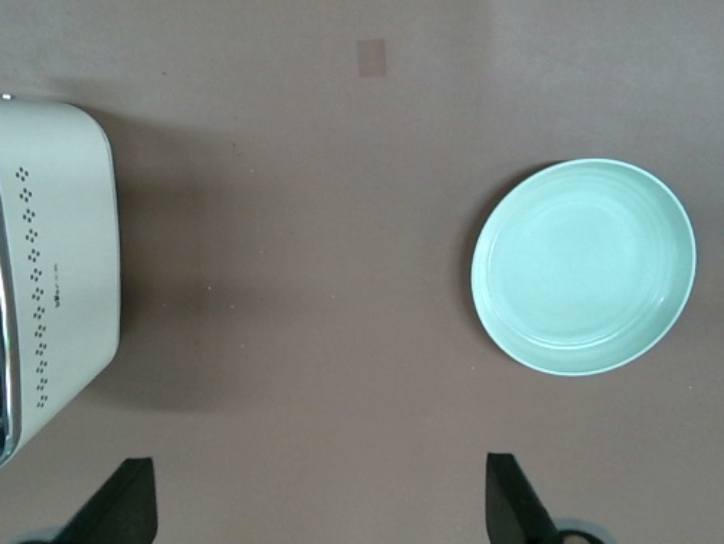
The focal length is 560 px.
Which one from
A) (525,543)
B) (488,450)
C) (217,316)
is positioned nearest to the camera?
(525,543)

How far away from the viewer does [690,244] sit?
0.489 metres

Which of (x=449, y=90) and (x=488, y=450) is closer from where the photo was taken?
(x=449, y=90)

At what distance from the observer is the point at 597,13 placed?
1.505ft

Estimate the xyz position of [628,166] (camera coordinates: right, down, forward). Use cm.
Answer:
(22.5, -8.9, 46.9)

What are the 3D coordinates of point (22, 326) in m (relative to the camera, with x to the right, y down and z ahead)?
(-0.217, 0.035, 0.354)

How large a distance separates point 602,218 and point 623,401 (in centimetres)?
19.0

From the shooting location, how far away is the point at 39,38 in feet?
1.512

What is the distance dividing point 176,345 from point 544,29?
43.5cm

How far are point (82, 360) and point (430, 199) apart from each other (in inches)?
12.51

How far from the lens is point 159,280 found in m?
0.517

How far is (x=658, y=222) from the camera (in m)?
0.493

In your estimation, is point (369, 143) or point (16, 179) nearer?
point (16, 179)

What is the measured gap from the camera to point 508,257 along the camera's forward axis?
0.505 meters

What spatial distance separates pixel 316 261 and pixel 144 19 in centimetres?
25.2

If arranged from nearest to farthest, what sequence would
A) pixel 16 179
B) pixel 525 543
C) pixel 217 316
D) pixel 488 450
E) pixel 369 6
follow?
1. pixel 525 543
2. pixel 16 179
3. pixel 369 6
4. pixel 217 316
5. pixel 488 450

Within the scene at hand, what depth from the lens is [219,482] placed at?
0.575 meters

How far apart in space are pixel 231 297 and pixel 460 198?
230 mm

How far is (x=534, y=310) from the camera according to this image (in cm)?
51.9

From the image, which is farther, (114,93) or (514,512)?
(114,93)

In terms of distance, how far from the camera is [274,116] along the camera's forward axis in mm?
479

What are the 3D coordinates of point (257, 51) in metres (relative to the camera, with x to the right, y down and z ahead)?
(-0.088, -0.186, 0.465)

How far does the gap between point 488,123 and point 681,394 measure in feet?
1.086
